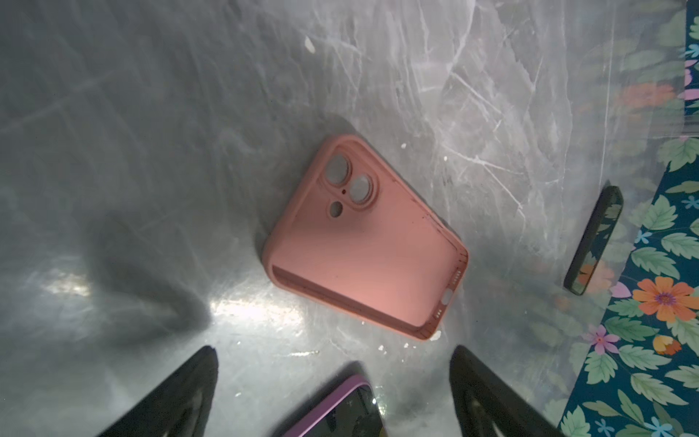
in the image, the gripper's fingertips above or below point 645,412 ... Above
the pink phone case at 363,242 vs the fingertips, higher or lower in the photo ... Higher
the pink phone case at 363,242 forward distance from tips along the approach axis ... 0.058 m
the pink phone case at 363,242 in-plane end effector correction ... Right: 0.018 m, then up: 0.014 m
